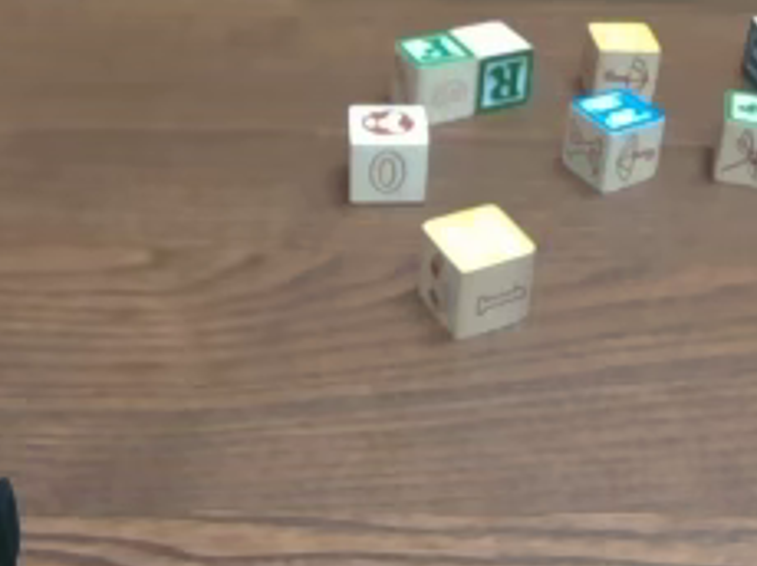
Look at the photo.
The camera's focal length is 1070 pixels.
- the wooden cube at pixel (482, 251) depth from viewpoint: 358 mm
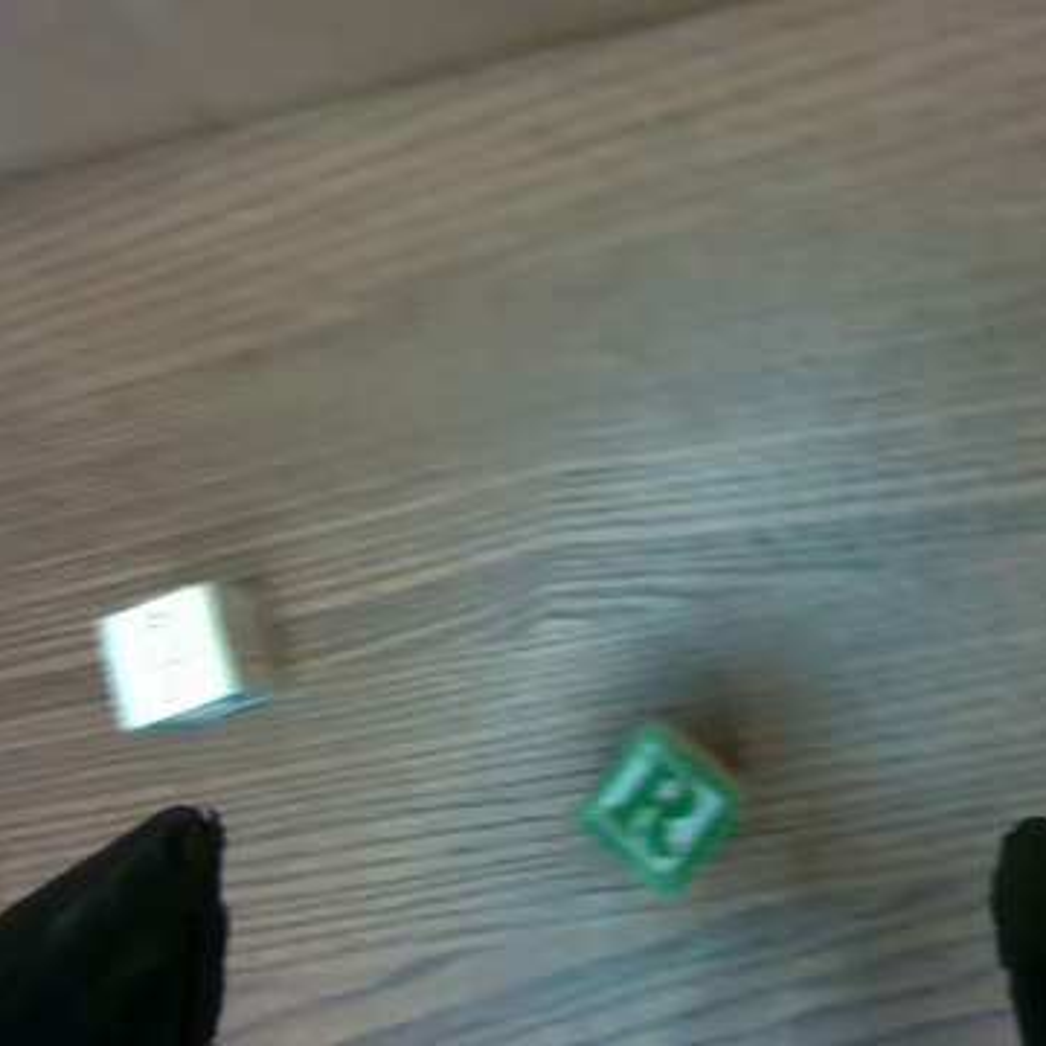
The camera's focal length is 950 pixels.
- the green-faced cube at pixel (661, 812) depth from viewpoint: 217 mm
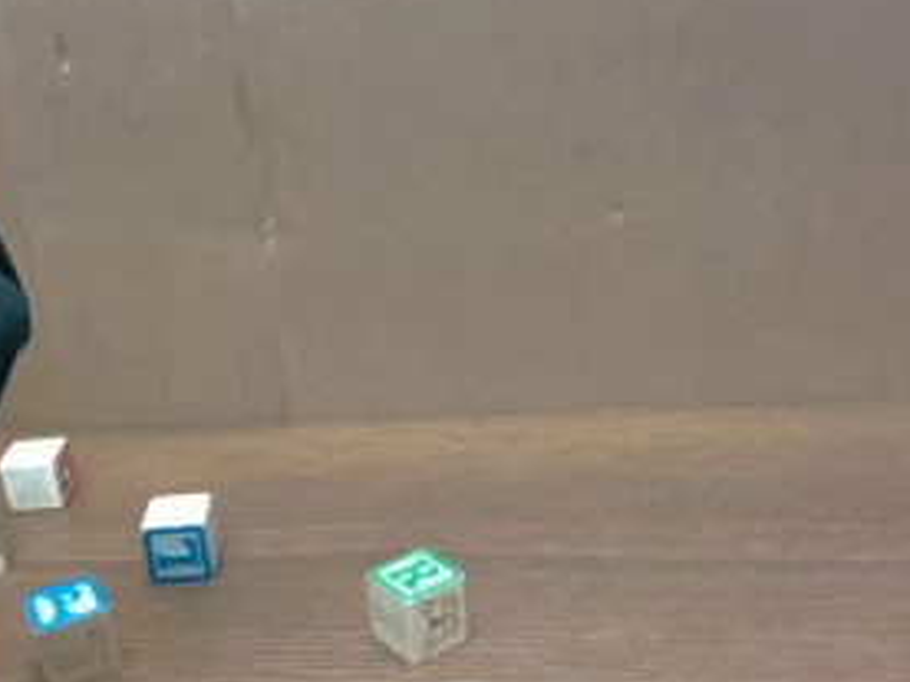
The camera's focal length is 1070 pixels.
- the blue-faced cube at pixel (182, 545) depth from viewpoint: 490 mm
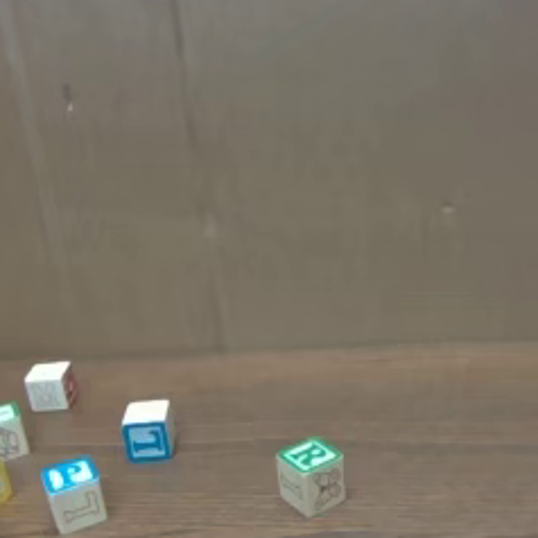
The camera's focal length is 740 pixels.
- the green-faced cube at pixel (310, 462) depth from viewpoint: 417 mm
